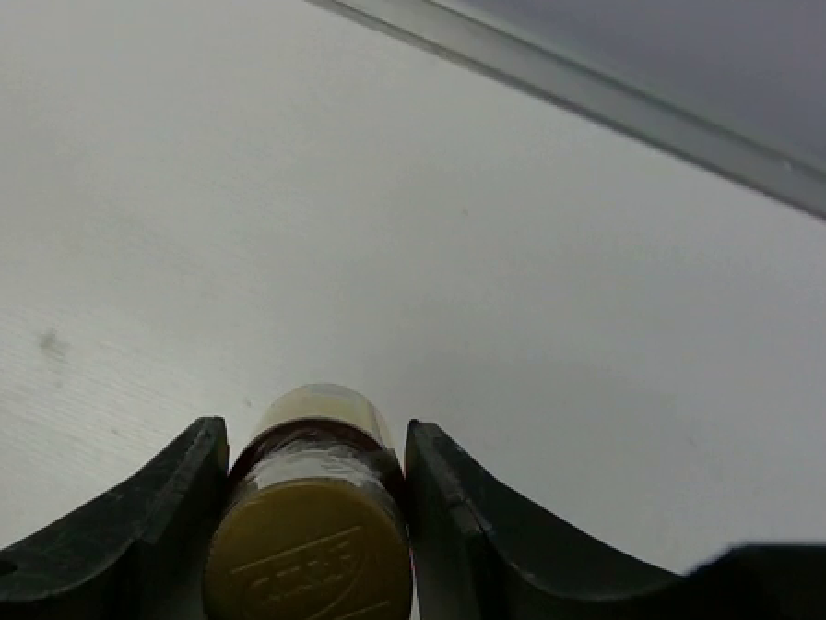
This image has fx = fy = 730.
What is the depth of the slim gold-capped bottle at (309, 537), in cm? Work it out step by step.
True size ≈ 2.6 cm
Endpoints: (212, 537), (408, 537)
Size in the image = 408 − 212 = 196 px
Distance = focal length × true size / size in the image = 730 × 2.6 / 196 = 9.7 cm
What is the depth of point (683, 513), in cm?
40.1
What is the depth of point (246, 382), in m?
0.398
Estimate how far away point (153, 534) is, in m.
0.086
